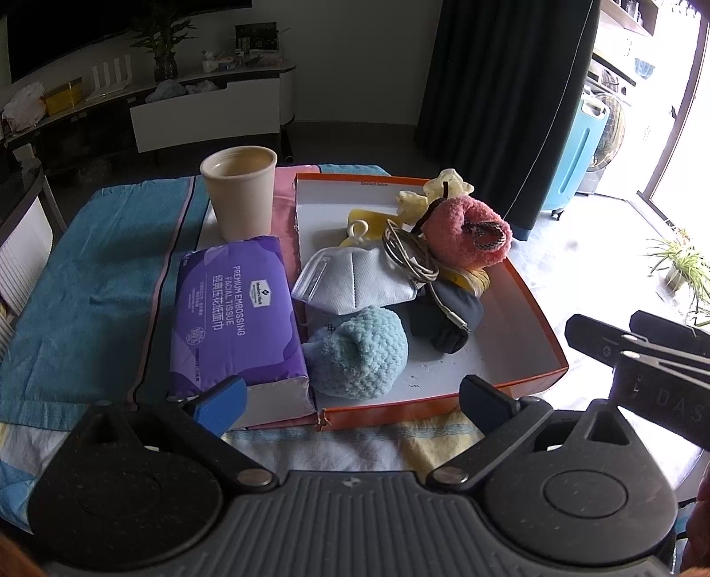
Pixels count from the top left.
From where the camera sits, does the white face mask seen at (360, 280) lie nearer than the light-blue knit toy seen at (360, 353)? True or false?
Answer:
false
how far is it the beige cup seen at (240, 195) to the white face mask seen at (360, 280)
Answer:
~16.0 cm
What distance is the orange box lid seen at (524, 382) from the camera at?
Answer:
Somewhere near 25.7 cm.
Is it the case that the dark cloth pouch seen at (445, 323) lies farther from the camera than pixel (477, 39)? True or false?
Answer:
false
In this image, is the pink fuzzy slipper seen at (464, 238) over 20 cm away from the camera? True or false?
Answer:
true
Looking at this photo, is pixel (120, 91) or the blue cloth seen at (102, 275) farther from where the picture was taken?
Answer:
That would be pixel (120, 91).
